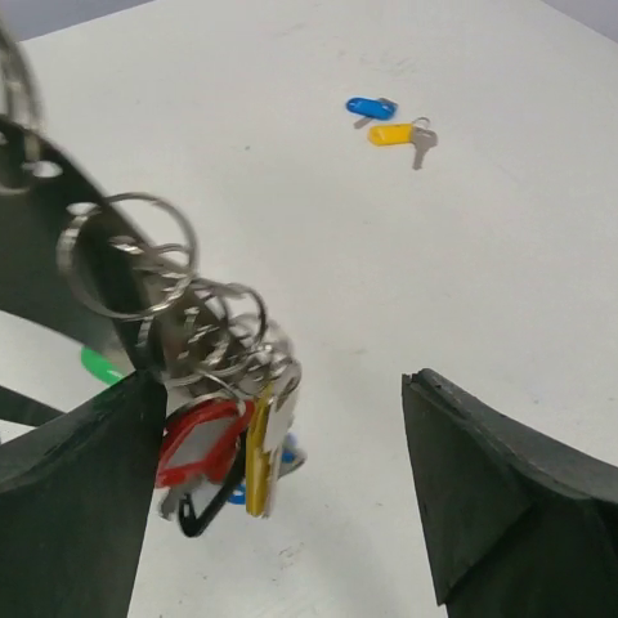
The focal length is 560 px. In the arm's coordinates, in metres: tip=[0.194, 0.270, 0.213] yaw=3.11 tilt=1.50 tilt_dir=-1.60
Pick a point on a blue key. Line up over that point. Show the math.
Blue key: pixel (376, 108)
Where the gripper would land: (294, 552)
Offset right in the picture ≈ 0.082 m
Offset up in the picture ≈ 0.398 m
Picture right, in the arm's axes = (cos(yaw), sin(yaw)) = (cos(3.11), sin(3.11)) = (-1.000, 0.032)
Picture up, in the arm's axes = (-sin(yaw), cos(yaw)) = (-0.032, -1.000)
Move = offset right × picture right + offset up × picture up = 0.082 × (-1.000, 0.032) + 0.398 × (-0.032, -1.000) = (-0.095, -0.395) m
Goal = tip + move = (0.194, 0.270) + (-0.095, -0.395) = (0.099, -0.125) m
Length of the move = √((-0.095)² + (-0.395)²) = 0.406 m
Lined up already (within 0.02 m)? 0.406 ≥ 0.02, so no
